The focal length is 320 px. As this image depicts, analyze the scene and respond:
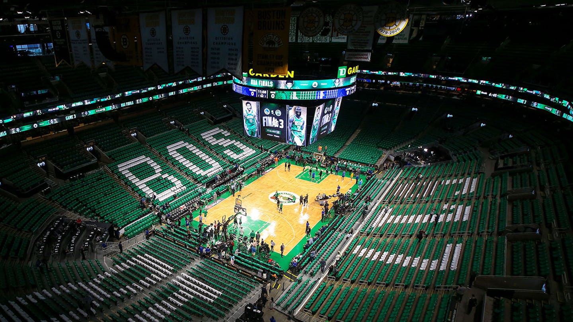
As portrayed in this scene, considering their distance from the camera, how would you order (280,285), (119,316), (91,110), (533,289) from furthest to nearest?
(91,110), (280,285), (119,316), (533,289)

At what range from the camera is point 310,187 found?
1078 inches

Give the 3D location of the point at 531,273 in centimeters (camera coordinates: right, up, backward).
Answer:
(847, -391, -1121)

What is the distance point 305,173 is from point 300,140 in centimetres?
1010

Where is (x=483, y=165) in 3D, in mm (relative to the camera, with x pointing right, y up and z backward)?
(14182, -358, -23328)

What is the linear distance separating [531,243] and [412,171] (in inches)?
576

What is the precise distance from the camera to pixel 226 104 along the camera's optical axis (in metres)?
37.9

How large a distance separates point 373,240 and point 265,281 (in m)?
6.57

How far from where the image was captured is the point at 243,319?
13.9 meters

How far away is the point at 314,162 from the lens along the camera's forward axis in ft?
105

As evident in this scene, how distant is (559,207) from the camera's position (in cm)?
1492

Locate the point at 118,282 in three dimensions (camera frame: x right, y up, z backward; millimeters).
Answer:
(-8169, -5926, -15727)

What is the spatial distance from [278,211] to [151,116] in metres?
17.0

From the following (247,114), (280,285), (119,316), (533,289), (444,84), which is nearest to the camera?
(533,289)

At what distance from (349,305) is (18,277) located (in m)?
14.5

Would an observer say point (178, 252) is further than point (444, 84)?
No

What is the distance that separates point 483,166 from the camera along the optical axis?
2325 cm

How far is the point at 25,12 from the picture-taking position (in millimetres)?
19641

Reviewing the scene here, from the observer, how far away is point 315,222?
22.1m

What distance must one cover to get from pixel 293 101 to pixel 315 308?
11583mm

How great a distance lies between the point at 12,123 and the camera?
866 inches

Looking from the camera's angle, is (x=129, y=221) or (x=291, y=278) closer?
(x=291, y=278)

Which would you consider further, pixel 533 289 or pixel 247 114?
pixel 247 114
